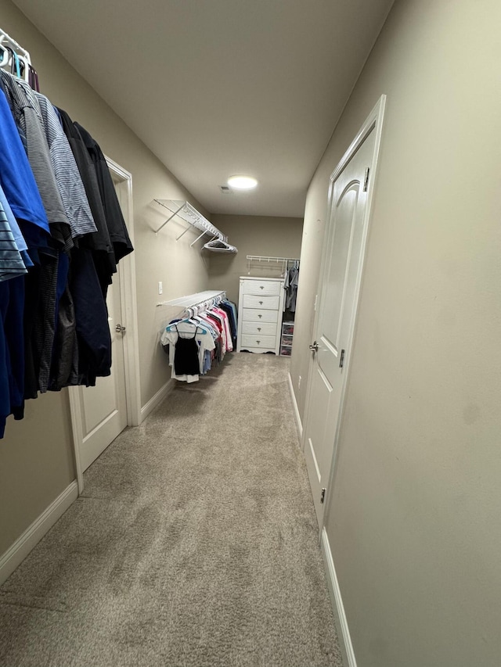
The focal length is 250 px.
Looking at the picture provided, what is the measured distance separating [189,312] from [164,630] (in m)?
2.33

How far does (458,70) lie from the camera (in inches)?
23.5

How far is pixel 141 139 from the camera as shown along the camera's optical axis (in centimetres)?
207

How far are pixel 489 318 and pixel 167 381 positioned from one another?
3.01m

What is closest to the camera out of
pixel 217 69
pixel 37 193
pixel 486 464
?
pixel 486 464

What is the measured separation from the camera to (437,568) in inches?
21.6

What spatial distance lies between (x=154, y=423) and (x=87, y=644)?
154 cm

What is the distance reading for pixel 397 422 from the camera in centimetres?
75

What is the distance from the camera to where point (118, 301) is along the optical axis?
2086 millimetres

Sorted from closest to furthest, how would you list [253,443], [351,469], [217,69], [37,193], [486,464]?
[486,464]
[37,193]
[351,469]
[217,69]
[253,443]

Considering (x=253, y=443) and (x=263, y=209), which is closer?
(x=253, y=443)

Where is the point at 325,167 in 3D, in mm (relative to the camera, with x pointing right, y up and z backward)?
(603, 1338, -2025)

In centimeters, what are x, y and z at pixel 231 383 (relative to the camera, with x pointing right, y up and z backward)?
(-26, -69, -344)

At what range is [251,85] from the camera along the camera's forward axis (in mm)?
1438

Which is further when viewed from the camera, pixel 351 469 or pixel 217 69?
pixel 217 69

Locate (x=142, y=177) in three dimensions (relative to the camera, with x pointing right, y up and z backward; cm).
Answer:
(-93, 134, -215)

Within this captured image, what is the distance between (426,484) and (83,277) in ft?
3.83

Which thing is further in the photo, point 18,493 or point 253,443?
point 253,443

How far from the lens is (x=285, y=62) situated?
128 cm

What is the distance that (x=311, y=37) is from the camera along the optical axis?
3.73 feet

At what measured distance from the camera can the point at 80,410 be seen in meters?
1.67

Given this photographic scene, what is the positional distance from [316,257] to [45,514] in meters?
2.50

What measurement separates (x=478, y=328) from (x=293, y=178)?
9.11 ft
